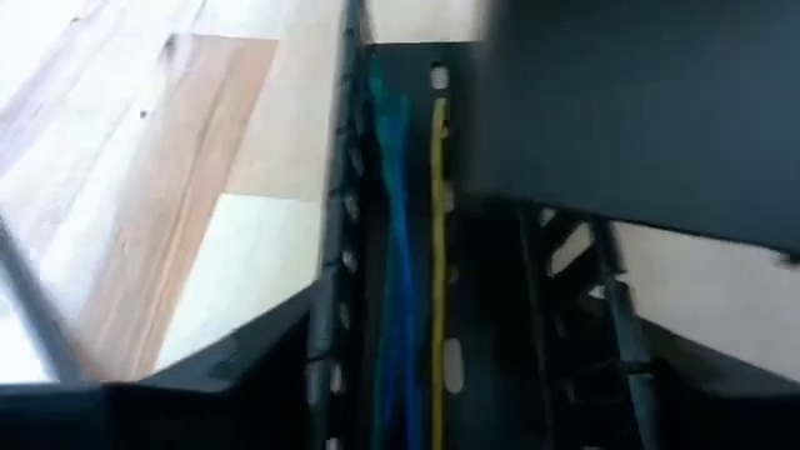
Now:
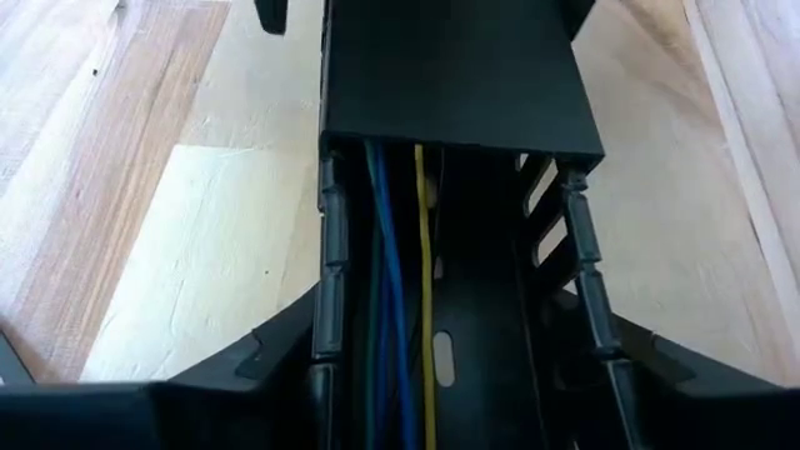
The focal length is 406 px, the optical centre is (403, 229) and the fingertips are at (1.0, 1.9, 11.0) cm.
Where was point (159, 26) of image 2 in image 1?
[207, 65]
